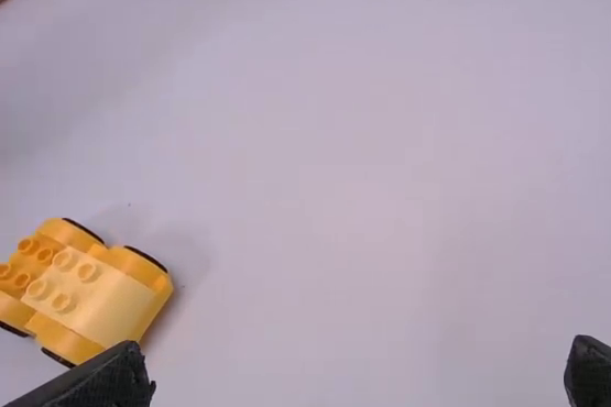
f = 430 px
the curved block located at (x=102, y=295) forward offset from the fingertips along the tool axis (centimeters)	8.8
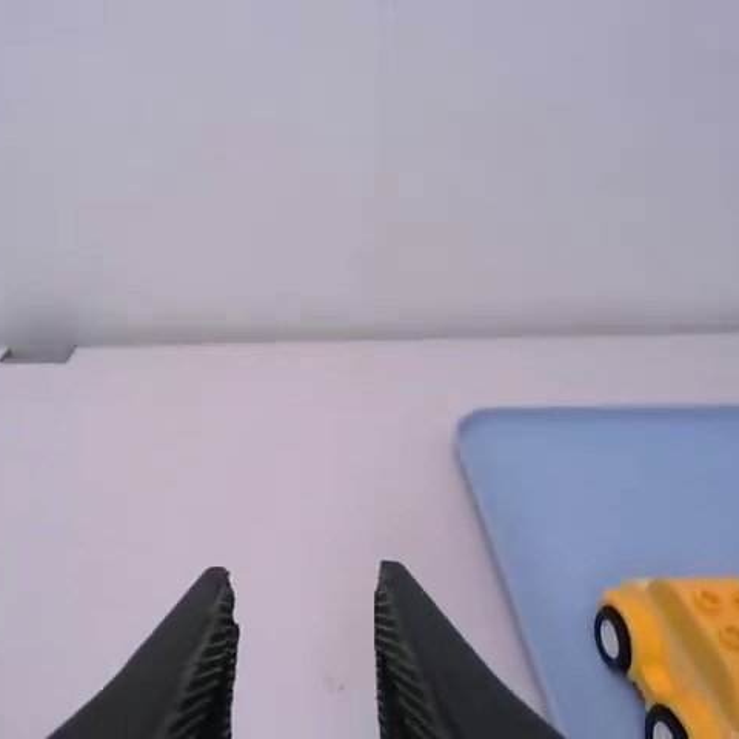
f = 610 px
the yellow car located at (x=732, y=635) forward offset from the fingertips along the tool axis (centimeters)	10.1
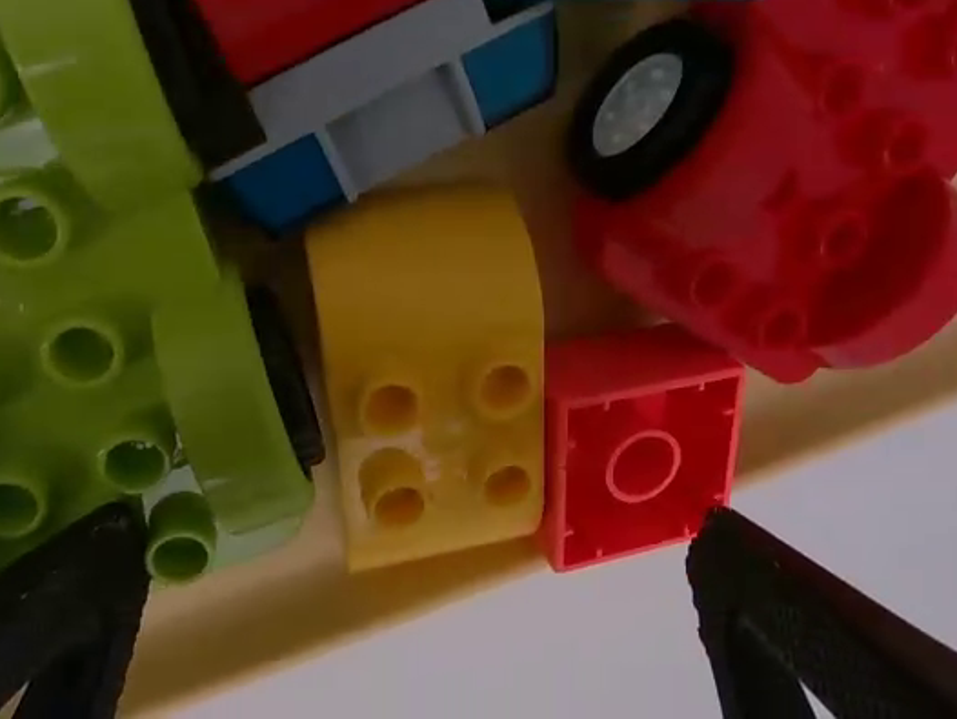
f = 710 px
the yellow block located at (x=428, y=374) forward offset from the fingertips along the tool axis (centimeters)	1.5
